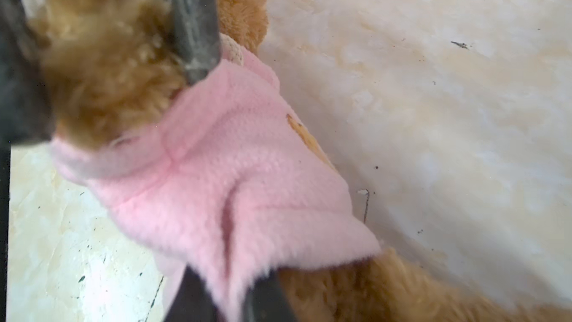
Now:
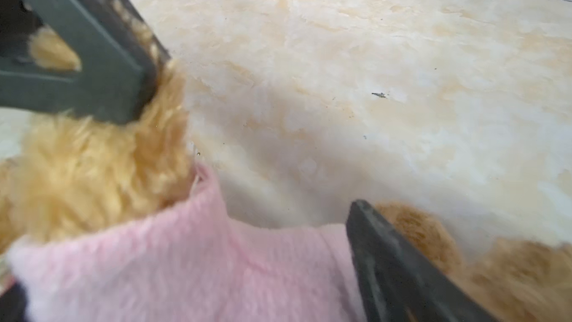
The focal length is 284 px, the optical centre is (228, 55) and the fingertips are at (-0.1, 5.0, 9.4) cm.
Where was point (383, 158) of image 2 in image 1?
[452, 106]
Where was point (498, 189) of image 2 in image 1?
out of view
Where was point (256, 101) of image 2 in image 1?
[314, 28]
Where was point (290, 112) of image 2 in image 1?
[351, 44]
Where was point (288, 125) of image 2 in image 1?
[347, 56]
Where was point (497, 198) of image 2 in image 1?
out of view
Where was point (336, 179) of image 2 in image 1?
[392, 116]
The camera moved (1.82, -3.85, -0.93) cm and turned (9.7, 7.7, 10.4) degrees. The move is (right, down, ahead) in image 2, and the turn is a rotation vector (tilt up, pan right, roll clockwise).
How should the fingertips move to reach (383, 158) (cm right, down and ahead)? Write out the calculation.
Match in image 1: (452, 106)
Lens distortion: small, but non-square pixels can throw off triangulation
Estimated depth ≈ 25.9 cm
Right of the camera ≈ 14.2 cm
Down from the camera ≈ 8.8 cm
Offset = (right, down, depth) − fingertips = (14.2, 8.8, 25.9) − (-0.1, 5.0, 9.4) = (14.3, 3.8, 16.5) cm
Between the fingers? no
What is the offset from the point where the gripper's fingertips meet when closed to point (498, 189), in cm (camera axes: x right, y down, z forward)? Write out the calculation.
Match in image 1: out of view, so can't triangulate
Estimated depth ≈ 22.3 cm
Right of the camera ≈ 21.3 cm
Down from the camera ≈ 9.9 cm
Offset = (right, down, depth) − fingertips = (21.3, 9.9, 22.3) − (-0.1, 5.0, 9.4) = (21.4, 4.9, 12.9) cm
Between the fingers? no
